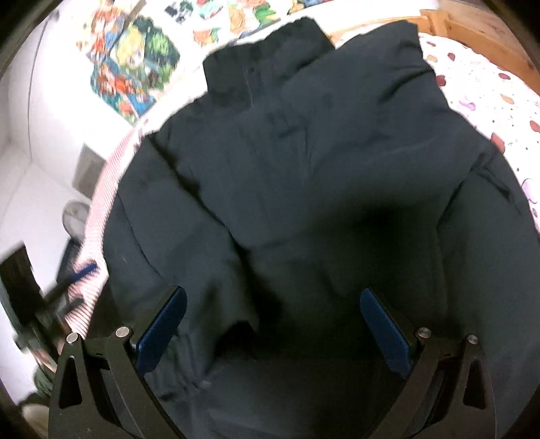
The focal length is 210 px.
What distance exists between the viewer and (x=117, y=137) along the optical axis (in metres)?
0.840

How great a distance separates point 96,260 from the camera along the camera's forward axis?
0.333 m

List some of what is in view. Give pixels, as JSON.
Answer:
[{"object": "jacket", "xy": [321, 169]}]

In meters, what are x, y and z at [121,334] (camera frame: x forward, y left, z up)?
(0.062, 0.063, -0.045)

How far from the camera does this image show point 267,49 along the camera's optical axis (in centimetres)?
26.3

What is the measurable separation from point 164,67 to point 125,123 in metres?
0.420

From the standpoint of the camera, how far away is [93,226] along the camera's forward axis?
0.383 metres

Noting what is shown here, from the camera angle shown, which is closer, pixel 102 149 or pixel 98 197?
pixel 98 197

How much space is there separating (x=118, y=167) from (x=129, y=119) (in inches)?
22.63

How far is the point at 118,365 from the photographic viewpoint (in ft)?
0.149

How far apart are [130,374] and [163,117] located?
0.544 meters

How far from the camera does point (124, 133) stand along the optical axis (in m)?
0.815

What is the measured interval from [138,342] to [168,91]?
2.890 ft

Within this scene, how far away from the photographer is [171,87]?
60.0 cm

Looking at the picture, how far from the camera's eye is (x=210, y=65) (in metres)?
0.293

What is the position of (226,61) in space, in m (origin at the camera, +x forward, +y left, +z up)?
(0.290, 0.083, 0.312)
